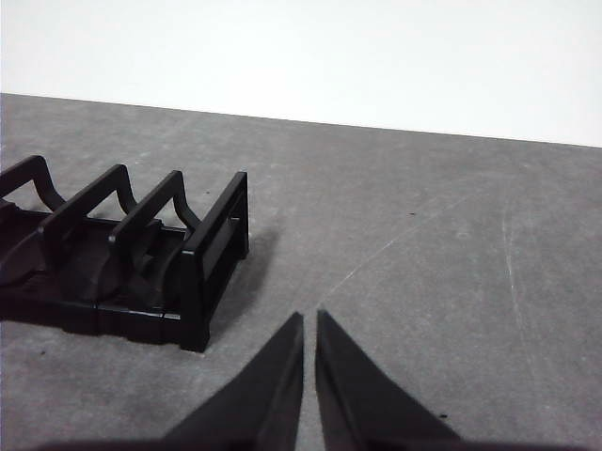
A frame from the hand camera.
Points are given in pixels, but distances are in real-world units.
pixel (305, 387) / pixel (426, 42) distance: 571 mm
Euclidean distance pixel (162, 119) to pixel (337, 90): 290 mm
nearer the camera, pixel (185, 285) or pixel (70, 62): Pixel (185, 285)
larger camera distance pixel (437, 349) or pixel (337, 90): Pixel (337, 90)
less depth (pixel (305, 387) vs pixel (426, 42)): Pixel (305, 387)
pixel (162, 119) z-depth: 692 mm
